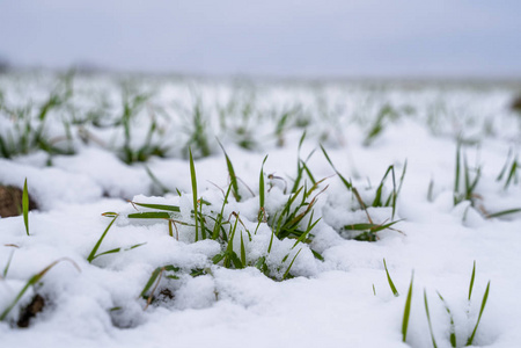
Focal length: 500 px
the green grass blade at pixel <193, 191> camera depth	400 millimetres.
